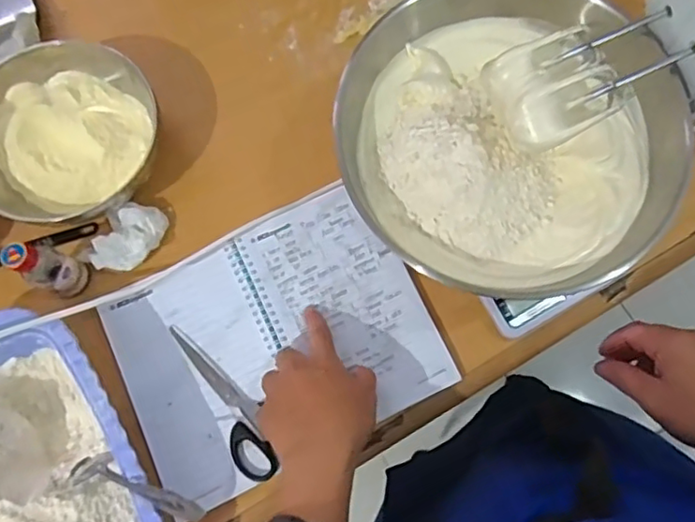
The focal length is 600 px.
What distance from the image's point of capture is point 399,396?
516mm

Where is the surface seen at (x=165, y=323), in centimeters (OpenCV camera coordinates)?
(-16.4, 5.6, 55.6)

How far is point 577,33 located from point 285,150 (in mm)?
294

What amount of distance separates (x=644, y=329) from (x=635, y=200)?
0.11 metres

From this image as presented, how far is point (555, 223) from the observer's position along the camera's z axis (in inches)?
18.14

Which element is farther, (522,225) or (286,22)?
(286,22)

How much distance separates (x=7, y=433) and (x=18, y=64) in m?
0.33

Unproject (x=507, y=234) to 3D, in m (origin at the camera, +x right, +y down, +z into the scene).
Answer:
(0.124, -0.020, 0.454)

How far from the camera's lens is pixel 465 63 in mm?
508

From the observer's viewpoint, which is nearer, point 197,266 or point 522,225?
point 522,225

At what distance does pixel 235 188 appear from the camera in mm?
592

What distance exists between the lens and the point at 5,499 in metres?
0.47

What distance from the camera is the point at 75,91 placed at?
0.58 meters

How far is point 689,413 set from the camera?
36.9 cm

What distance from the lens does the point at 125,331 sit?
554mm

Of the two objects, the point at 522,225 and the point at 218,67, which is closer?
the point at 522,225

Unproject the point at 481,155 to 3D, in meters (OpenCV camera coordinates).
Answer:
(0.101, -0.080, 0.440)

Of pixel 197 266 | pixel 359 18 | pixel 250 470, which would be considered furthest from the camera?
pixel 359 18

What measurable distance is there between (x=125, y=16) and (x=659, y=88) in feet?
1.73

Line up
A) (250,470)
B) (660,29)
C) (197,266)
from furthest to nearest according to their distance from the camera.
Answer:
(197,266) → (250,470) → (660,29)

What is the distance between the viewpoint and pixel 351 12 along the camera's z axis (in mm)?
628

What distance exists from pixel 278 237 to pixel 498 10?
0.28 metres

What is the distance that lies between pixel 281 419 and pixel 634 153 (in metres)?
0.35
